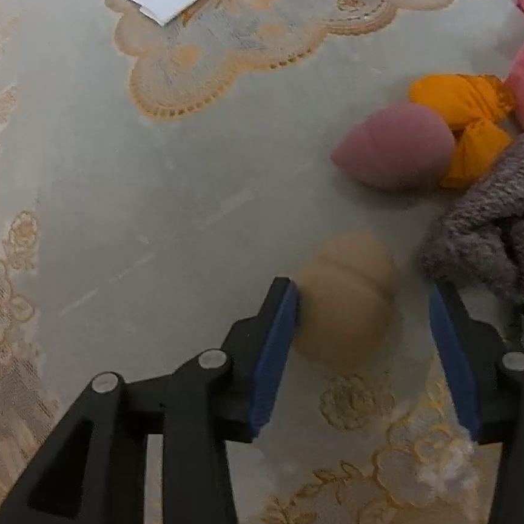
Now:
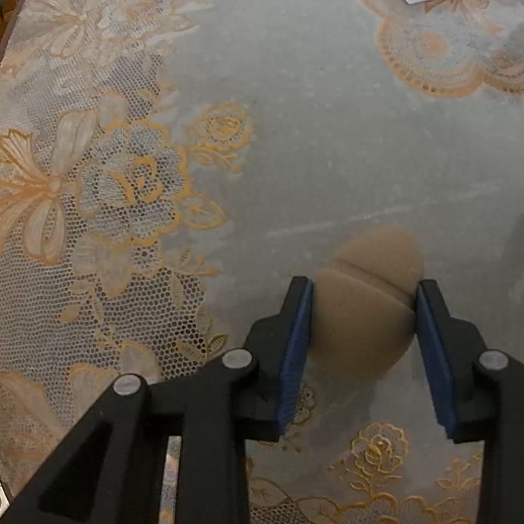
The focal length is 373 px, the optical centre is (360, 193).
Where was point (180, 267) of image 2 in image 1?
[21, 354]
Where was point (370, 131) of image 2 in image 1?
[118, 188]
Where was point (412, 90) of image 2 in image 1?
[156, 124]
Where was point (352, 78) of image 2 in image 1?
[103, 140]
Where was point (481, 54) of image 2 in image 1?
[244, 40]
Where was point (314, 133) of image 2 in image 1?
[76, 210]
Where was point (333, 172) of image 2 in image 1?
[92, 242]
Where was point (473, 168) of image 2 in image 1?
[224, 182]
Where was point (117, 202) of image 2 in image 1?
out of view
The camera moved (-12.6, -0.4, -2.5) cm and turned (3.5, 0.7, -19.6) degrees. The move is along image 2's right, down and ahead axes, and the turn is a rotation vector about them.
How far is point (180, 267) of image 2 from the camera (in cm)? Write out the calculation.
In image 1: (21, 354)
Lens distortion: too large to triangulate
Depth by eye ≈ 13.9 cm
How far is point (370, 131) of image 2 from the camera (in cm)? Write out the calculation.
In image 1: (118, 188)
Lens distortion: too large to triangulate
Depth by eye ≈ 18.8 cm
